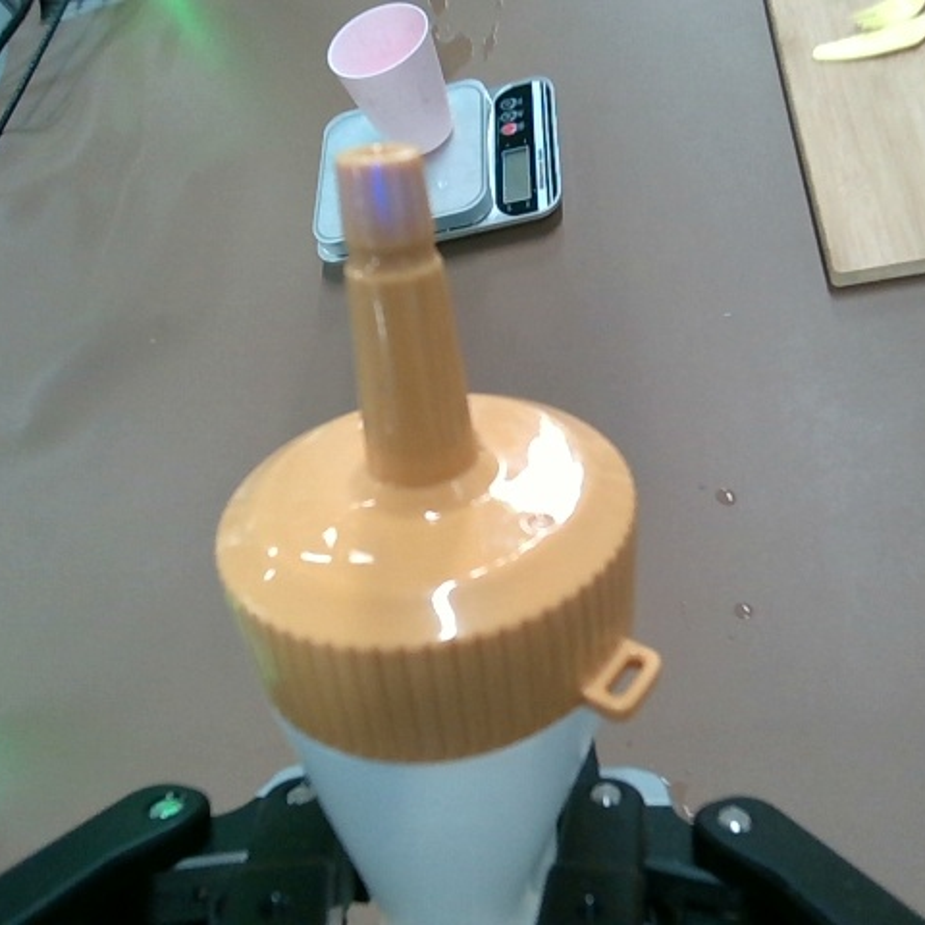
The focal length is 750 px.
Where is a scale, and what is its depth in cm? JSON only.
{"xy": [492, 178], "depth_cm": 57.4}
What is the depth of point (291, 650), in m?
0.073
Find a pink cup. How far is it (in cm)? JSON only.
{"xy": [382, 52], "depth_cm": 54.5}
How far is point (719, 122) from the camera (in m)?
0.571
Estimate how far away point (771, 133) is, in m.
0.554
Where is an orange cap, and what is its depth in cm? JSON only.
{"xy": [424, 559], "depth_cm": 7.5}
